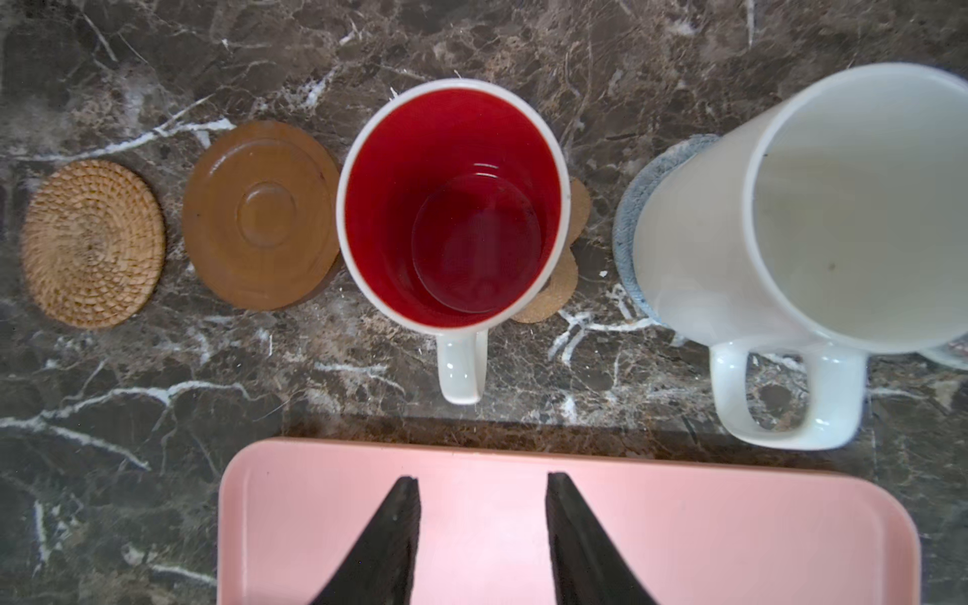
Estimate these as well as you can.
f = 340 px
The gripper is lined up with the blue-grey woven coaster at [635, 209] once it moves 3.5 in to the right and 1.7 in up.
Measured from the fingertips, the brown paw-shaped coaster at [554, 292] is 4.8 in away.
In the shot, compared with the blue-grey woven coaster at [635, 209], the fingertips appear lower.
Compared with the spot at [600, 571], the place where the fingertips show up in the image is higher.
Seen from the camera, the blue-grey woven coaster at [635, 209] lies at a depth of 7.6 in.
